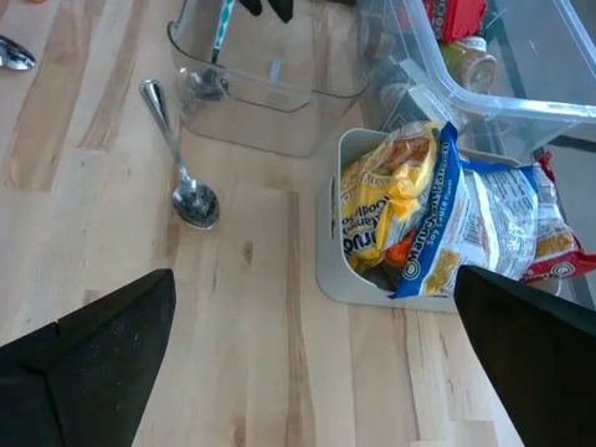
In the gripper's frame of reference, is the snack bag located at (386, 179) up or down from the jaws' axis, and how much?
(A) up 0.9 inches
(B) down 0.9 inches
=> B
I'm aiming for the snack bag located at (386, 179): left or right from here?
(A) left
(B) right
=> B
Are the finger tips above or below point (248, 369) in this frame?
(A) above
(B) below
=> A
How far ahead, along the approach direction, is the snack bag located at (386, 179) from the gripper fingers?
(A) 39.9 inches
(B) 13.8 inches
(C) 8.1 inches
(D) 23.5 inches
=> C
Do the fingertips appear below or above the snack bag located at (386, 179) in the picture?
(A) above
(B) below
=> B
